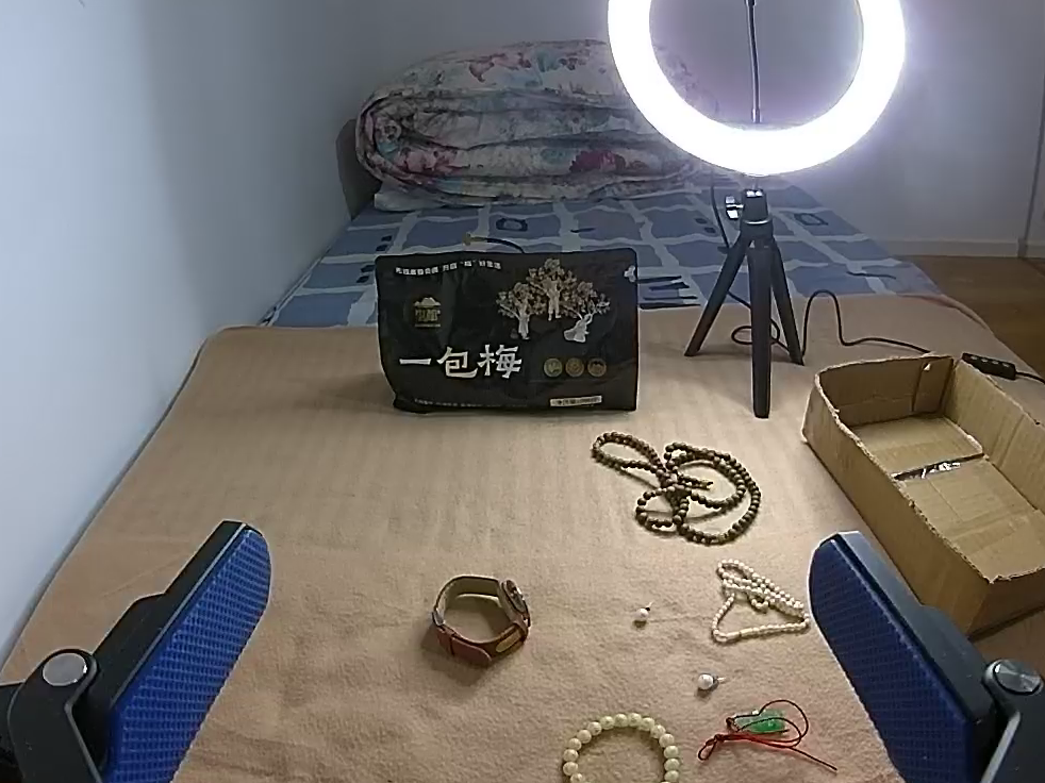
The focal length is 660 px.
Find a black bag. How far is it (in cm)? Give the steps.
Position in the image: (474, 330)
Edges: (378, 331), (636, 328)
Size in the image = √((636 - 378)² + (331 - 328)²) = 258 px
Real size ≈ 22.9 cm
Distance = focal length × real size / size in the image = 660 × 22.9 / 258 = 58.6 cm
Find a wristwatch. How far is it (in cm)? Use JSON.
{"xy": [497, 588], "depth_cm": 38.7}
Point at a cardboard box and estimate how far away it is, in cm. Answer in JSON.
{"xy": [982, 507], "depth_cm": 40.9}
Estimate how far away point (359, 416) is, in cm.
59.3
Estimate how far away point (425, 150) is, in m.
1.251
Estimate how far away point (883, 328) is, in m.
0.709
